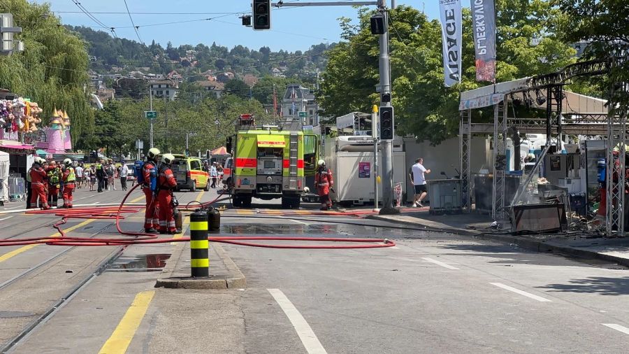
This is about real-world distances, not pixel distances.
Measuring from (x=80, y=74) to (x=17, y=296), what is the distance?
158 feet

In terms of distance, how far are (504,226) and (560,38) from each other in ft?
14.8

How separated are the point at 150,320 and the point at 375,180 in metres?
20.8

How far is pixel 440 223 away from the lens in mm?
22953

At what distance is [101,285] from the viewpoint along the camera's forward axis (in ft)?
35.2

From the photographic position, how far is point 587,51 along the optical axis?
17.5m

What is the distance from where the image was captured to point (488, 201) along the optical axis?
24.2 metres

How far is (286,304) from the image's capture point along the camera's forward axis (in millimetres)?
9234

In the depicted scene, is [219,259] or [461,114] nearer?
[219,259]

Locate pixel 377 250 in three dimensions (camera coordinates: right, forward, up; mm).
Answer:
(1165, 16109, -1345)

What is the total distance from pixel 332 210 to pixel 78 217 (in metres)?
10.5

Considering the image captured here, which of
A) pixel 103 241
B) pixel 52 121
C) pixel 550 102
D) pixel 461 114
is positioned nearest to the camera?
pixel 103 241

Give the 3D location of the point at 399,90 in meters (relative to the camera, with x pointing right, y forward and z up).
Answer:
(3.80, 39.19, 3.87)

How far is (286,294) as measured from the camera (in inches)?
396

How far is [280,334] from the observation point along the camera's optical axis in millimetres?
7559

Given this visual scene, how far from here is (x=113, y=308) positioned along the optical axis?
29.3 ft

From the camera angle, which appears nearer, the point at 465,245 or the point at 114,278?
the point at 114,278

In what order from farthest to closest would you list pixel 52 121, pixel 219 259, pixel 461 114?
pixel 52 121 → pixel 461 114 → pixel 219 259

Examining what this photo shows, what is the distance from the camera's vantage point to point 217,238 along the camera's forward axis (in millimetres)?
16828

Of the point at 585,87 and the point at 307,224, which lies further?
the point at 585,87

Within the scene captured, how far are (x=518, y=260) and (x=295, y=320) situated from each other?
7.29m

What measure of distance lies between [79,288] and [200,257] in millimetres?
1491

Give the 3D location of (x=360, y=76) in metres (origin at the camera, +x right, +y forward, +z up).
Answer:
(2.69, 50.62, 5.80)
